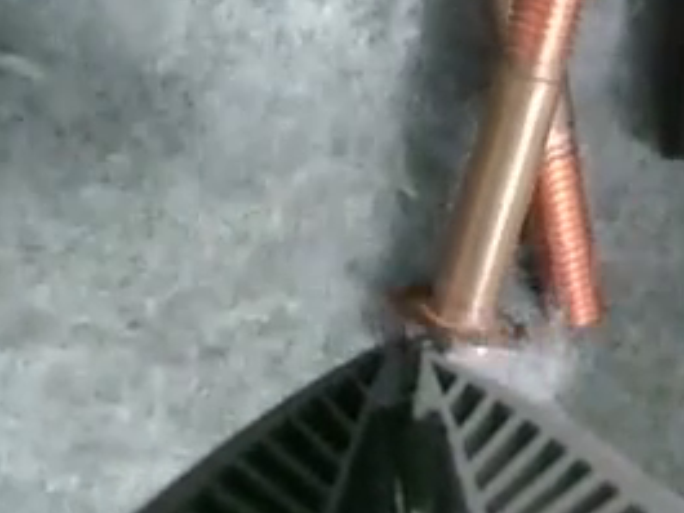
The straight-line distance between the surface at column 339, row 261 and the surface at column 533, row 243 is 2.8 centimeters.
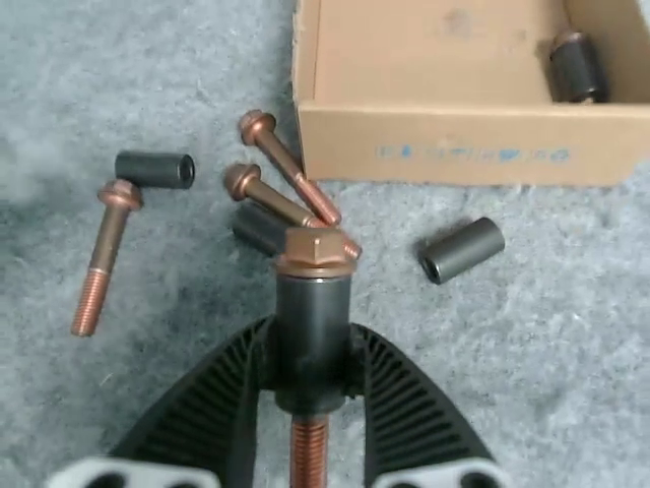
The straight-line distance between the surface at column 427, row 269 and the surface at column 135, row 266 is 13.6 centimeters.
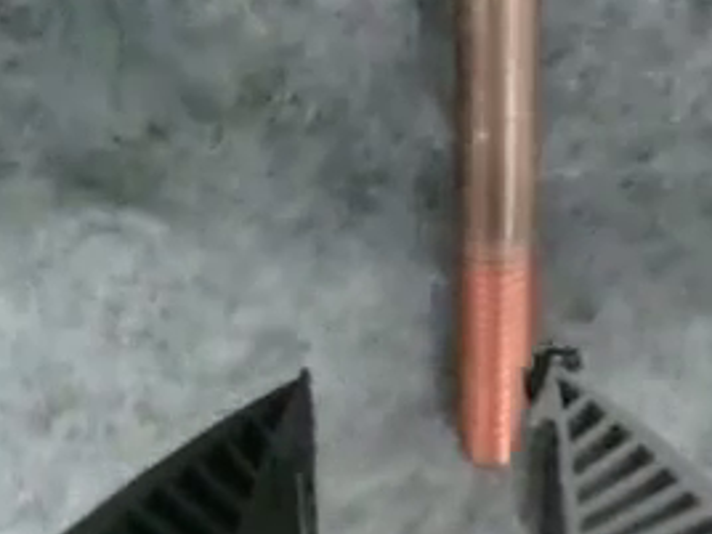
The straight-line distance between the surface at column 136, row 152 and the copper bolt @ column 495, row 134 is 4.2 centimeters.
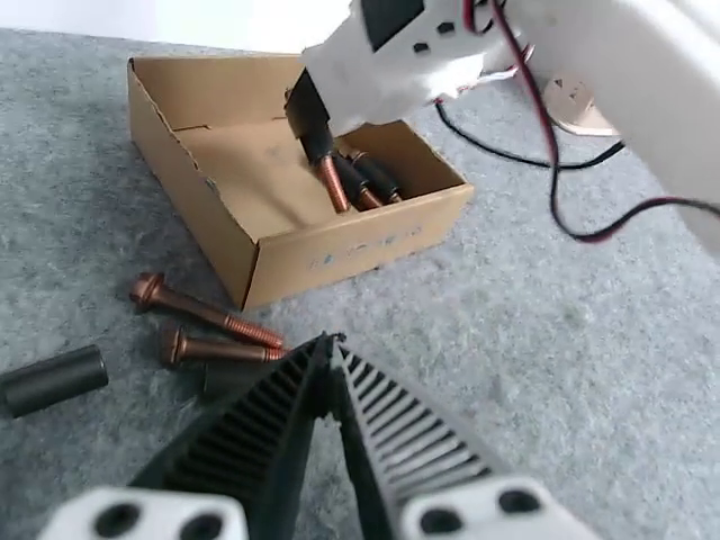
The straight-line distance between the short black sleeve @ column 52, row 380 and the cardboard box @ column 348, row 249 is 14.8 centimeters.
